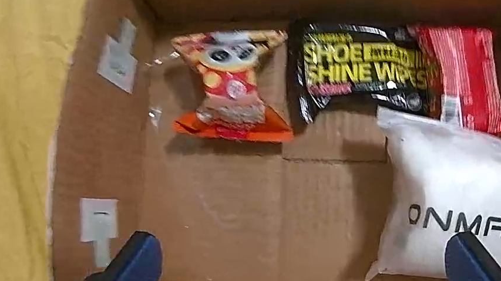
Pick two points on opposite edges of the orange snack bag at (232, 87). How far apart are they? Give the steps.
Actual size: about 8.0 cm
Endpoints: (231, 31), (233, 139)
Apparent size = sqrt((233 - 231)^2 + (139 - 31)^2) = 108 px
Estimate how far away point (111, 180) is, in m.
0.236
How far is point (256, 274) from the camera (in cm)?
25.7
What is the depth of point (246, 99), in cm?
23.5
